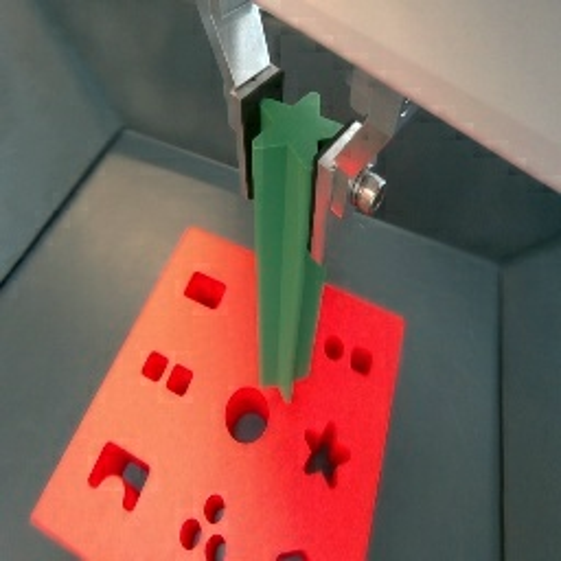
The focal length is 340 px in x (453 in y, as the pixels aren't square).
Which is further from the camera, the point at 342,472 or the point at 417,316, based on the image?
the point at 417,316

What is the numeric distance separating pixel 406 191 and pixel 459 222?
67mm

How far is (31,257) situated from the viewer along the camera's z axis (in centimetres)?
40.5

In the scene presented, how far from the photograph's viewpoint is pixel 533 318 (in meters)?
0.341

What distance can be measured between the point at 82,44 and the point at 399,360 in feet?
1.644

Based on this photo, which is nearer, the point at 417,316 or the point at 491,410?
the point at 491,410

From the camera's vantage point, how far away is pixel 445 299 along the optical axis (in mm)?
387

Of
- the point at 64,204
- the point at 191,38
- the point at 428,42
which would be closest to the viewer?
the point at 428,42

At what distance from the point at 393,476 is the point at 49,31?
56.7cm

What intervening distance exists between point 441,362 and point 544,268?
13.3 cm

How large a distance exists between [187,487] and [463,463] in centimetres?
24.5

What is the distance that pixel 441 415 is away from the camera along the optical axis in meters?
0.329

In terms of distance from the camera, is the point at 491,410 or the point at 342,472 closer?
the point at 342,472

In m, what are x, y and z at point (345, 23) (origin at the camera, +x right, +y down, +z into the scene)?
(0.017, -0.045, 0.079)

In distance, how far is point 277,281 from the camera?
167mm

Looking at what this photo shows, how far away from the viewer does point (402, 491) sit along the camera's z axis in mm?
299

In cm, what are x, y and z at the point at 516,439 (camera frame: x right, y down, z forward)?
(21.7, 10.7, 30.4)

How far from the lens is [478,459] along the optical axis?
31.2 centimetres

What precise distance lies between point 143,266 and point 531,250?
17.42 inches

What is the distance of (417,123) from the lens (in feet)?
1.156

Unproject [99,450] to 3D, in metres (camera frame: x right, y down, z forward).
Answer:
(-0.136, 0.099, 0.264)

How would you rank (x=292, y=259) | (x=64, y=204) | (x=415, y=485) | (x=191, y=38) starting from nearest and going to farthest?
(x=292, y=259)
(x=415, y=485)
(x=191, y=38)
(x=64, y=204)

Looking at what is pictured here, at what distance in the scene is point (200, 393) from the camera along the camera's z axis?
284 mm
